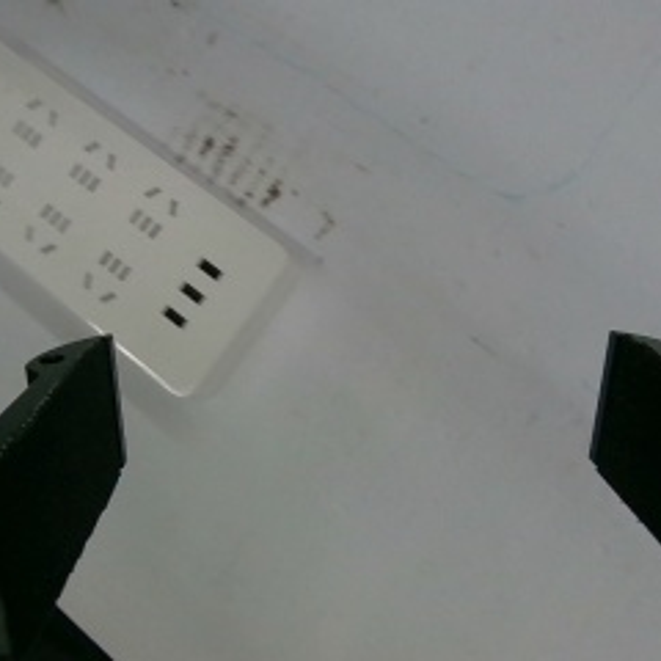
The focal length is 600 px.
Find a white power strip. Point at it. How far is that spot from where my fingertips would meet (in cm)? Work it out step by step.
Where the fingertips would meet: at (341, 364), depth ~ 11.2 cm
White power strip: at (133, 246), depth ~ 28.9 cm
Ahead = object depth - fingertip depth = 28.9 - 11.2 = 17.7 cm
Right of the fingertips ~ -8.6 cm
Down from the fingertips ~ -4.7 cm
Distance = sqrt(ahead**2 + right**2 + down**2) = sqrt(17.7**2 + (-8.6)**2 + (-4.7)**2) = 20.2 cm
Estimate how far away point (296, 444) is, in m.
0.294
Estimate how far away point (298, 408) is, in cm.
29.6
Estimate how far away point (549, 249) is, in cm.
28.1
